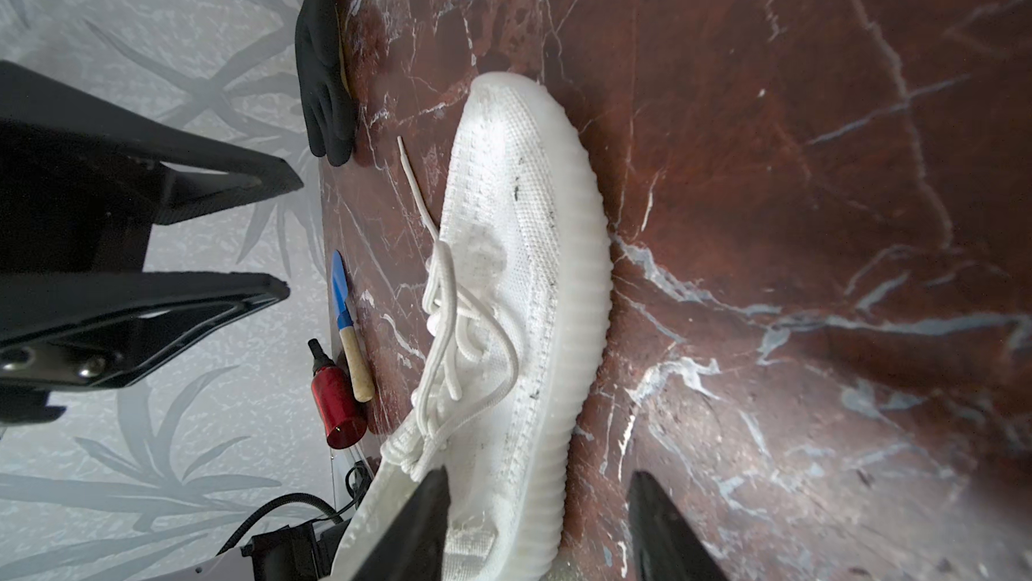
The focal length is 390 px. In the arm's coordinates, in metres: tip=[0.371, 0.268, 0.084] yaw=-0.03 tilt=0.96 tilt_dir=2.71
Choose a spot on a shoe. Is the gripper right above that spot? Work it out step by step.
Shoe: pixel (518, 285)
Going straight down, the gripper lands at: (691, 397)
Error right in the image ≈ -0.056 m
Error up in the image ≈ 0.034 m
Image right, in the arm's axes = (cos(yaw), sin(yaw)) = (cos(-0.03), sin(-0.03)) = (1.000, -0.030)
Image up, in the arm's axes = (-sin(yaw), cos(yaw)) = (0.030, 1.000)
Move = error right × image right + error up × image up = -0.056 × (1.000, -0.030) + 0.034 × (0.030, 1.000) = (-0.055, 0.036) m
Goal = tip + move = (0.371, 0.268) + (-0.055, 0.036) = (0.316, 0.304) m
Length of the move = √((-0.055)² + 0.036²) = 0.066 m
Lined up (within 0.02 m)? 0.066 ≥ 0.02, so no
